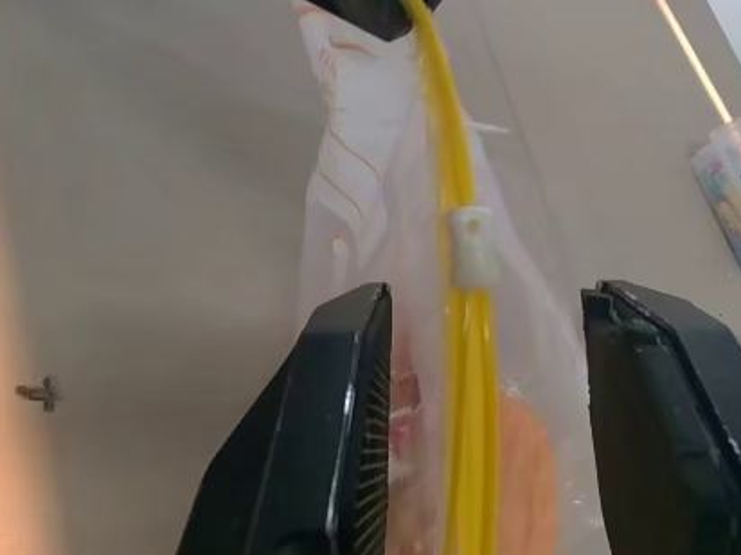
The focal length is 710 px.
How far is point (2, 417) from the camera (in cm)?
13.7
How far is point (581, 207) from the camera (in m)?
0.329
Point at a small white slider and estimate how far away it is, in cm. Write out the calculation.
Pixel: (472, 241)
Opposite edges: (471, 207), (477, 289)
Size in the image = √((477 - 471)² + (289 - 207)²) = 82 px
Real size ≈ 1.1 cm
Distance = focal length × real size / size in the image = 710 × 1.1 / 82 = 9.5 cm
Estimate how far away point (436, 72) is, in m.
0.101
